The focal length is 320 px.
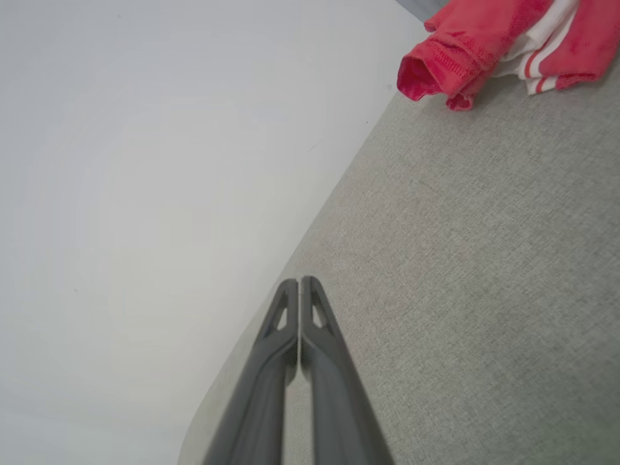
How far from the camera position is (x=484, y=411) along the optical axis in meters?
0.148

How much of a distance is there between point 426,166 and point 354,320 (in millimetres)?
135

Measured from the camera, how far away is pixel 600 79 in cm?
17.3

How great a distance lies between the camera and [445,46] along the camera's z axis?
23.2 cm

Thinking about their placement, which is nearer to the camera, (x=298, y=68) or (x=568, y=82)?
(x=568, y=82)

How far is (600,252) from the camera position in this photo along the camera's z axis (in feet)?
0.453

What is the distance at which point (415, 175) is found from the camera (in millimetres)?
273

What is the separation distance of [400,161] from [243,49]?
366 millimetres

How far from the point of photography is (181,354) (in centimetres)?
70.0

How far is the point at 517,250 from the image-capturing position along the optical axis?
16.8cm

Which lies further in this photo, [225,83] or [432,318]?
[225,83]

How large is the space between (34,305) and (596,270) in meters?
0.810

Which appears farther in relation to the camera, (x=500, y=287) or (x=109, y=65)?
(x=109, y=65)

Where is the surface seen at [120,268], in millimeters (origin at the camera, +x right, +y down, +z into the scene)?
(-367, 68, 596)

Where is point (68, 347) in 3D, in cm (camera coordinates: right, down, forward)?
(-49.6, 23.4, 61.1)

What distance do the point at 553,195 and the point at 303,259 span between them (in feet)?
0.951

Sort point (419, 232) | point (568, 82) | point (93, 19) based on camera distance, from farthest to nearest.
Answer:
point (93, 19) > point (419, 232) > point (568, 82)

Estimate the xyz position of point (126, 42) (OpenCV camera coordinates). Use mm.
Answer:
(-271, -281, 474)

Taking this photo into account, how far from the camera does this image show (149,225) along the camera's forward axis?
0.589 metres

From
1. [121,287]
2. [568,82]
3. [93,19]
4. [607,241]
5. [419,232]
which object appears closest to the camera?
[607,241]

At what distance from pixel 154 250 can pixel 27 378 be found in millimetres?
420

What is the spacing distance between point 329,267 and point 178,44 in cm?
42.5

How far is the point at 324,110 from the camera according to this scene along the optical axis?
22.74 inches
